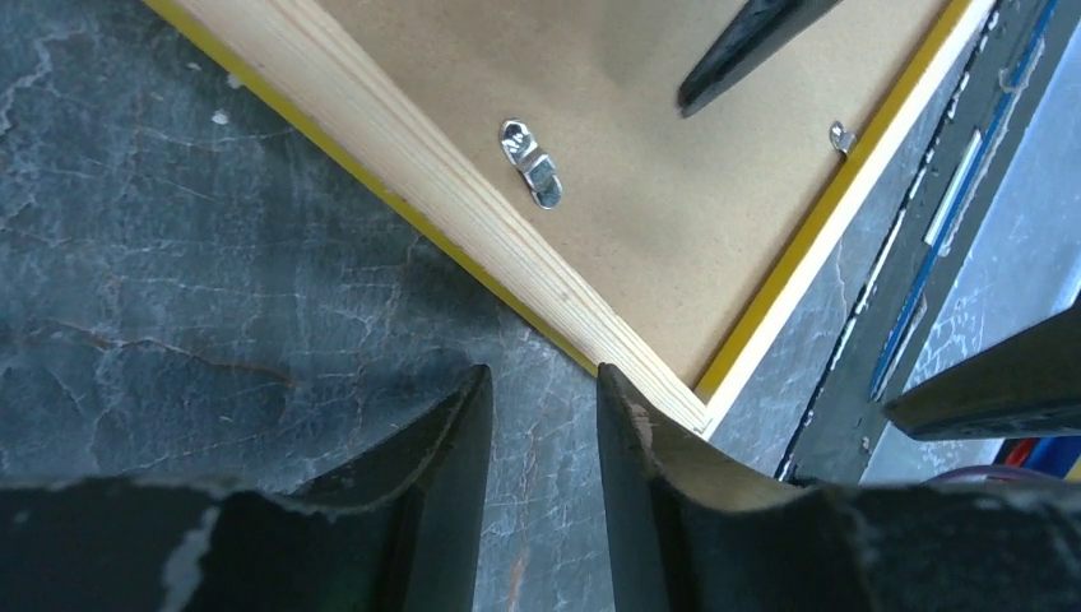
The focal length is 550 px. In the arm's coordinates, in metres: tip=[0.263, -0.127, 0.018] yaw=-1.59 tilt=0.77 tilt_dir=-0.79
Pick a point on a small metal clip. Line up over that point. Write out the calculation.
Small metal clip: at (527, 156)
Spot straight below the gripper: (515, 358)
Gap right in the picture ~ -0.003 m
Gap up in the picture ~ 0.058 m
Picture right, in the arm's axes = (cos(yaw), sin(yaw)) = (cos(-1.59), sin(-1.59)) = (-0.019, -1.000)
Picture up, in the arm's axes = (-sin(yaw), cos(yaw)) = (1.000, -0.019)
Move = gap right * picture right + gap up * picture up = -0.003 * (-0.019, -1.000) + 0.058 * (1.000, -0.019) = (0.058, 0.002) m
Target = tip + move = (0.263, -0.127) + (0.058, 0.002) = (0.321, -0.125) m
Distance to move = sqrt(0.058**2 + 0.002**2) = 0.058 m
Already lined up (within 0.02 m)? 0.058 >= 0.02, so no
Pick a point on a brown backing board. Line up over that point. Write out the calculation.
Brown backing board: at (692, 190)
Spot straight below the gripper: (515, 358)
Gap right in the picture ~ 0.058 m
Gap up in the picture ~ 0.044 m
Picture right, in the arm's axes = (cos(yaw), sin(yaw)) = (cos(-1.59), sin(-1.59)) = (-0.019, -1.000)
Picture up, in the arm's axes = (-sin(yaw), cos(yaw)) = (1.000, -0.019)
Move = gap right * picture right + gap up * picture up = 0.058 * (-0.019, -1.000) + 0.044 * (1.000, -0.019) = (0.043, -0.059) m
Target = tip + move = (0.263, -0.127) + (0.043, -0.059) = (0.306, -0.186) m
Distance to move = sqrt(0.043**2 + (-0.059)**2) = 0.073 m
Already lined up (within 0.02 m)? 0.073 >= 0.02, so no
